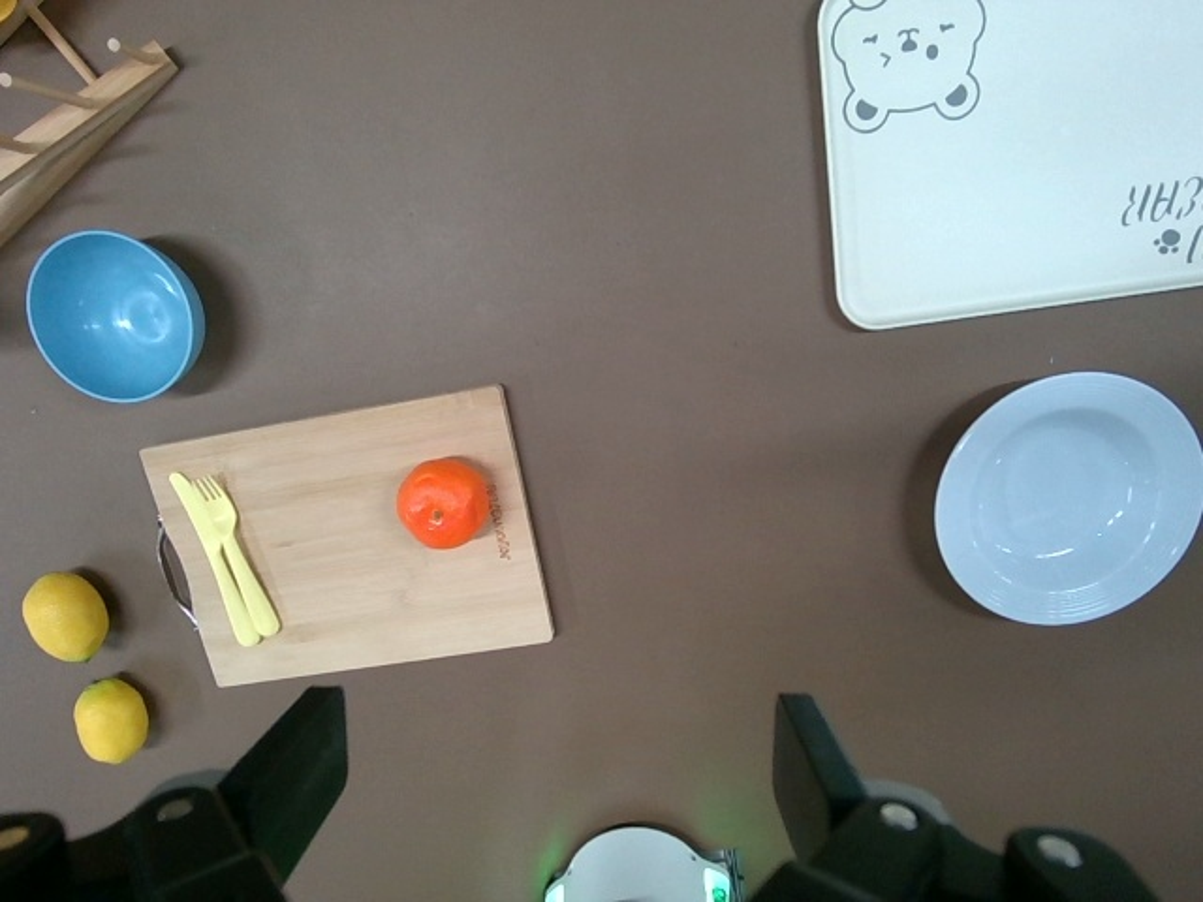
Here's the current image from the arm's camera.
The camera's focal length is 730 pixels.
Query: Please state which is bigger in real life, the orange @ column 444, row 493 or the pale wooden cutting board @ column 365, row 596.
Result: the pale wooden cutting board
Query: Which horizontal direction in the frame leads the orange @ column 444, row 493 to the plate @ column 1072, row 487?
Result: right
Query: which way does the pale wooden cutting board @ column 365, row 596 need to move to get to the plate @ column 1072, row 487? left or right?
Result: right
